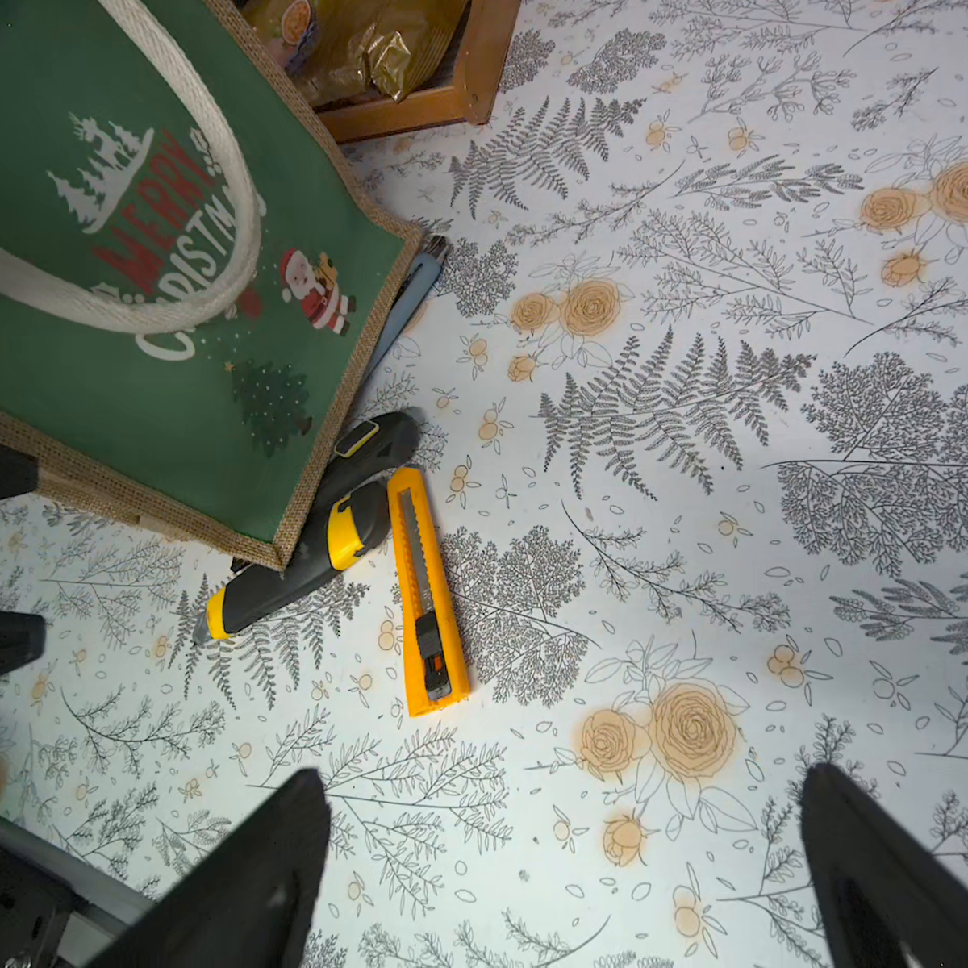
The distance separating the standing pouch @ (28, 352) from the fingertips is 297 mm.
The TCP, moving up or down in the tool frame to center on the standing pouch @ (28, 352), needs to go 31 mm up.
